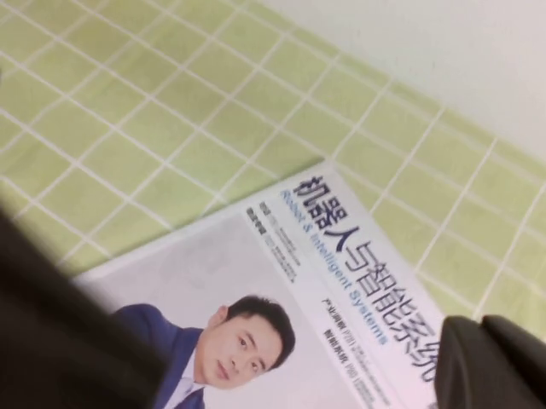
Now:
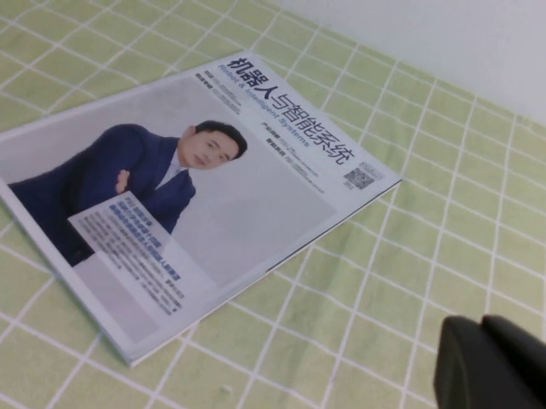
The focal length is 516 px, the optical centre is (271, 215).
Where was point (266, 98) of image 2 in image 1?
[338, 250]
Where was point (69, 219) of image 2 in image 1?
out of view
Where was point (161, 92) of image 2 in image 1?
[195, 244]
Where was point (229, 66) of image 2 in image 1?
[295, 191]
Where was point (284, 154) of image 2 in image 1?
[346, 360]
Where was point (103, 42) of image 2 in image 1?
[135, 156]
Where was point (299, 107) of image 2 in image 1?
[383, 268]
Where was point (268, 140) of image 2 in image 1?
[327, 332]
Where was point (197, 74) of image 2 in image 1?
[249, 209]
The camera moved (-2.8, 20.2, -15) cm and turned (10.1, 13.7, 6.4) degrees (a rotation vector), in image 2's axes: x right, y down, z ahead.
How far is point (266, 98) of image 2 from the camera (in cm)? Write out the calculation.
In image 1: (338, 250)
Lens distortion: small
Without the rotation = (338, 250) rotated by (-10.1, -13.7, -6.4) degrees = (223, 342)
Parallax in y = 342 − 98 = 244 px
Pixels from centre = 342 − 215 = 127 px
Depth = (focal length × move down − pixels from centre × move ahead) / parallax = (516 × 20.2 − 127 × (-15)) / 244 = (10423.2 − (-1905)) / 244 = 12328.2 / 244 = 50.5 cm
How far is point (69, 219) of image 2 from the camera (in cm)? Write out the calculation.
In image 1: out of view, so can't triangulate
Depth by eye ≈ 37.1 cm
